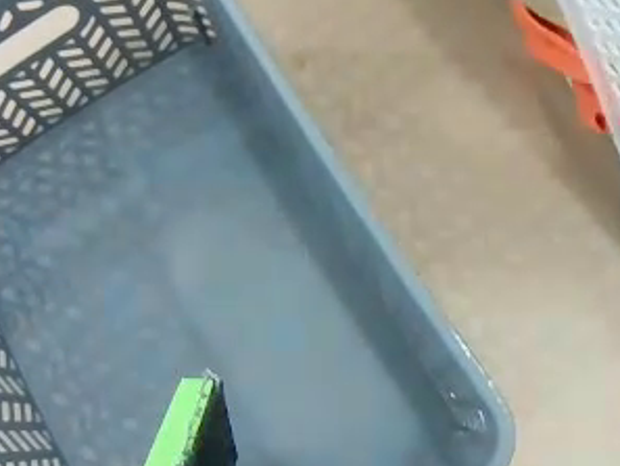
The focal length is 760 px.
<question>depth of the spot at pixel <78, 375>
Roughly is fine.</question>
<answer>42 cm.</answer>
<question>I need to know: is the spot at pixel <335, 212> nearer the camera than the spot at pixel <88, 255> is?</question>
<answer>Yes.</answer>
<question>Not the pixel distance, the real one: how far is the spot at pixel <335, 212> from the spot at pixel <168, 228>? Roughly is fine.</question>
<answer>11 cm.</answer>
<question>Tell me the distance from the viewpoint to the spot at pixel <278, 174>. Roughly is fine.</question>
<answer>42 cm.</answer>
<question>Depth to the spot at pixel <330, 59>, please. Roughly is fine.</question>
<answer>44 cm.</answer>
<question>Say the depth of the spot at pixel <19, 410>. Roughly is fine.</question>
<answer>39 cm.</answer>
